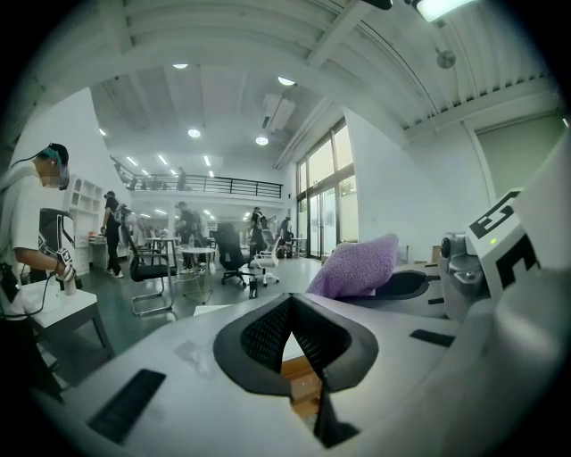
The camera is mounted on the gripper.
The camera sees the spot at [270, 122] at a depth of 3.77 meters.
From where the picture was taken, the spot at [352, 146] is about 2.59 meters away.
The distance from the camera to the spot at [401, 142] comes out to 1.56 meters.
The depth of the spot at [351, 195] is 3.12 meters.
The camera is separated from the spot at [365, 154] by 2.32 meters.
